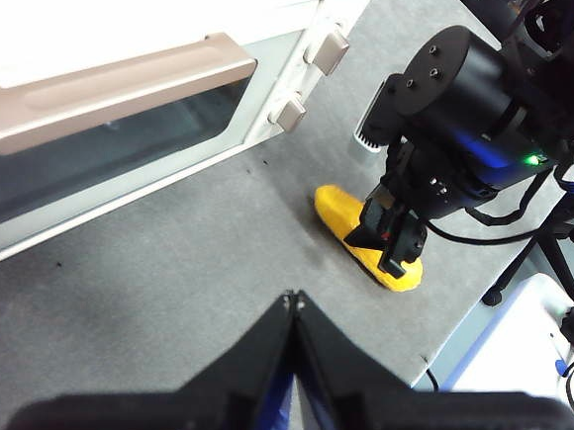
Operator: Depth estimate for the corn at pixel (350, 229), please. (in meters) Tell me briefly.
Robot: In camera coordinates, the corn at pixel (350, 229) has a depth of 0.426 m.
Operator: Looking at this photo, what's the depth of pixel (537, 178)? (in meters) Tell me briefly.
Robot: From the viewpoint of this photo, pixel (537, 178) is 0.387 m away.
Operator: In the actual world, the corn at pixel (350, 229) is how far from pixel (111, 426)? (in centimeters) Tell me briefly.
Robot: The Euclidean distance from the corn at pixel (350, 229) to pixel (111, 426) measures 38.3 cm.
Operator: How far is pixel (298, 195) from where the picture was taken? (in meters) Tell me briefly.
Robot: The z-distance from the camera to pixel (298, 195) is 0.467 m.
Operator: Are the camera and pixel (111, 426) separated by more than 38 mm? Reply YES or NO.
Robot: YES
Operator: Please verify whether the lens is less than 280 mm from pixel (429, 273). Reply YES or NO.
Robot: NO
